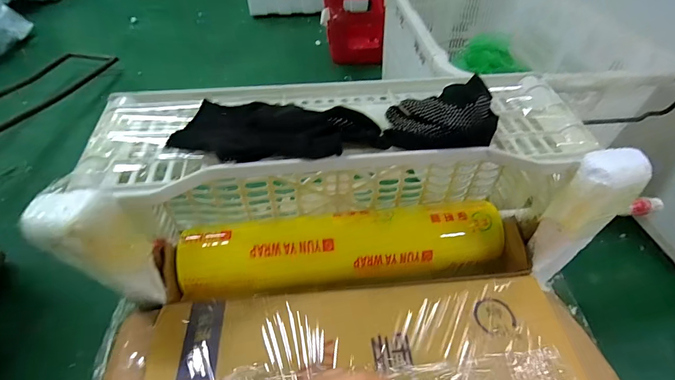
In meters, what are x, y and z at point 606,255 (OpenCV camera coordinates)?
(0.590, 0.143, 0.770)

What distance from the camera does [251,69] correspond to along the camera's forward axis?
57.13 inches

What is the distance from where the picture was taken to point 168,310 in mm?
379

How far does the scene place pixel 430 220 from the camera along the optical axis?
1.514ft

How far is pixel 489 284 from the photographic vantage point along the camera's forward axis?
401 millimetres

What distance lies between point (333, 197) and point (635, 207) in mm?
431

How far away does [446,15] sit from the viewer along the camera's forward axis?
1.151 meters

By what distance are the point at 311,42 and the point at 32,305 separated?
1310 mm

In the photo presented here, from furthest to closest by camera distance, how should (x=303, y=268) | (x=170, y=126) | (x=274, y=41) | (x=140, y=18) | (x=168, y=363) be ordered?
1. (x=140, y=18)
2. (x=274, y=41)
3. (x=303, y=268)
4. (x=170, y=126)
5. (x=168, y=363)

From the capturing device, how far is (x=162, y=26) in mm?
1764

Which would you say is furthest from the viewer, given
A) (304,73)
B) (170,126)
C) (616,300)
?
(304,73)

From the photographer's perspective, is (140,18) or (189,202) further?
(140,18)

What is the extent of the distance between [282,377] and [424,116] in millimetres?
284

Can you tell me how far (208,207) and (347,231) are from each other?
205 mm

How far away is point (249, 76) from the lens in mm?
1411

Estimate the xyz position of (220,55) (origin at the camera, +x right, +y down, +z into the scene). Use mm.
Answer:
(-515, -589, 1538)

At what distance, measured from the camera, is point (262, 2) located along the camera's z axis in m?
1.724

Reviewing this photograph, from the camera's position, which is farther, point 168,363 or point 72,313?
point 72,313

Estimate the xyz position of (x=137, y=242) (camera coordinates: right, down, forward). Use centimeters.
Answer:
(-17.9, 4.7, 31.5)

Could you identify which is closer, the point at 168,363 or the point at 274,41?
the point at 168,363

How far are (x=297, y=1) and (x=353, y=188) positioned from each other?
1551mm

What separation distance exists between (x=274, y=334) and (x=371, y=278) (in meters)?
0.146

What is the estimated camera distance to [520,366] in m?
0.340
